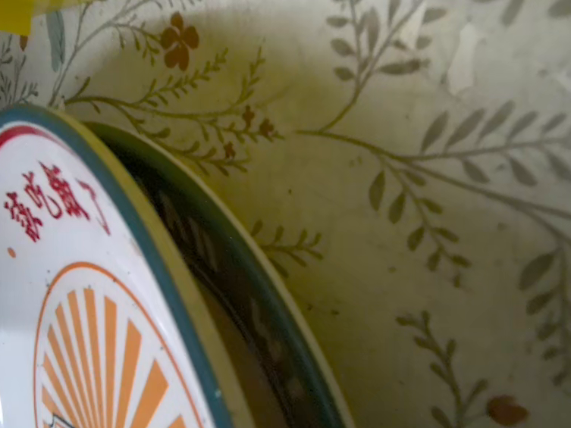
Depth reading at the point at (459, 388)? Approximately 0.093 m
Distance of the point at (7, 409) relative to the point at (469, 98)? Approximately 0.192 m
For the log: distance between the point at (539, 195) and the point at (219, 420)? Approximately 0.060 m
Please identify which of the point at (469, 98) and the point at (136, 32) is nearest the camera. The point at (469, 98)
